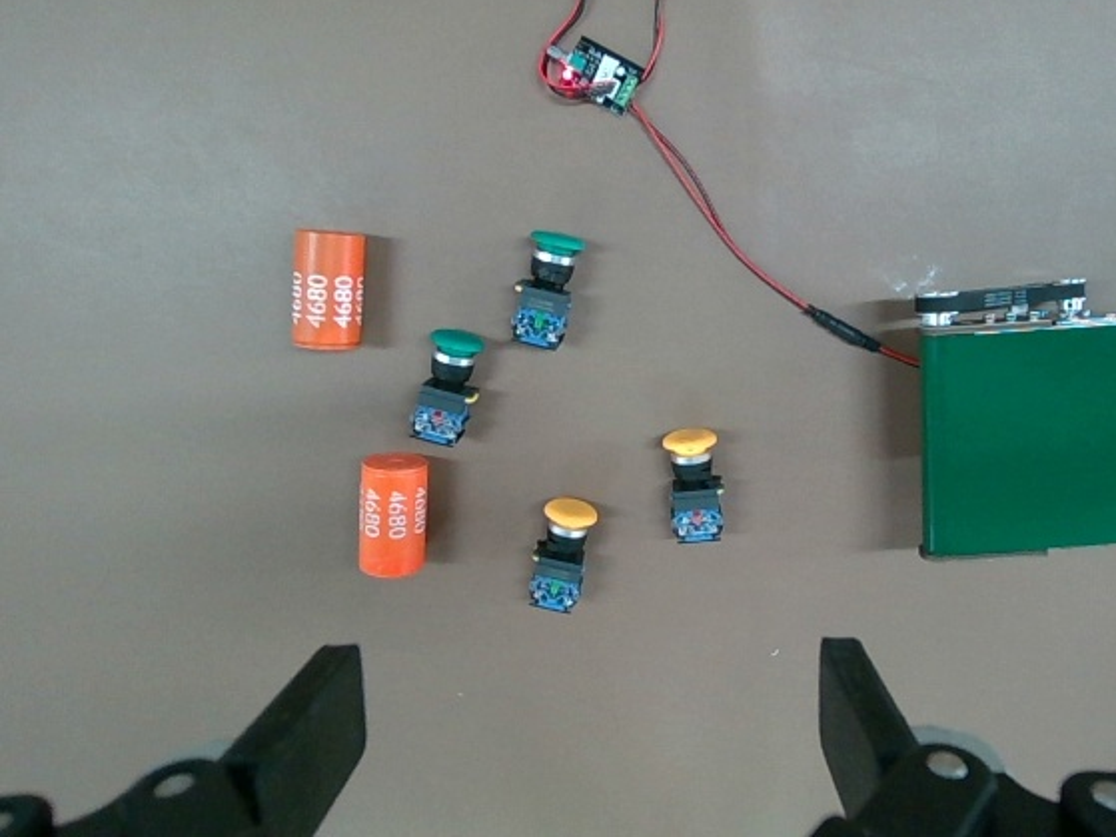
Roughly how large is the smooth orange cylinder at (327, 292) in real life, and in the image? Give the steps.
Actual size: about 7.8 cm
Edges: (325, 349), (330, 233)
Size in pixels = sqrt((330 - 325)^2 + (349 - 233)^2) = 116 px
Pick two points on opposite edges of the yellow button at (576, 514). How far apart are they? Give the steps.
Actual size: about 3.6 cm
Edges: (546, 514), (595, 514)
Size in pixels = 595 - 546 = 49 px
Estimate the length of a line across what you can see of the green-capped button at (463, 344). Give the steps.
Actual size: about 3.5 cm
Edges: (433, 341), (484, 347)
Size in pixels = sqrt((484 - 433)^2 + (347 - 341)^2) = 51 px
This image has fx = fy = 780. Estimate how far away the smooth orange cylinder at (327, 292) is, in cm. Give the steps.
Depth = focal length * actual size / size in pixels = 780 * 7.8 / 116 = 52.4 cm
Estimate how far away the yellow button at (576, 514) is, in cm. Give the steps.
Depth = focal length * actual size / size in pixels = 780 * 3.6 / 49 = 57.3 cm
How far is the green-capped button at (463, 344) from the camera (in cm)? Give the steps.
Depth = focal length * actual size / size in pixels = 780 * 3.5 / 51 = 53.5 cm
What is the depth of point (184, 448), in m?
0.58
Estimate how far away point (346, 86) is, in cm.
53.4
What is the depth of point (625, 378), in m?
0.57
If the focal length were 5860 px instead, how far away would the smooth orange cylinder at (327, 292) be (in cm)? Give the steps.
Depth = focal length * actual size / size in pixels = 5860 * 7.8 / 116 = 394.0 cm
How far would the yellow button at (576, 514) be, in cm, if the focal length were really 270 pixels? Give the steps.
Depth = focal length * actual size / size in pixels = 270 * 3.6 / 49 = 19.8 cm
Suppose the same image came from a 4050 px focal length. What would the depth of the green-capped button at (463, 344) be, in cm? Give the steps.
Depth = focal length * actual size / size in pixels = 4050 * 3.5 / 51 = 277.9 cm
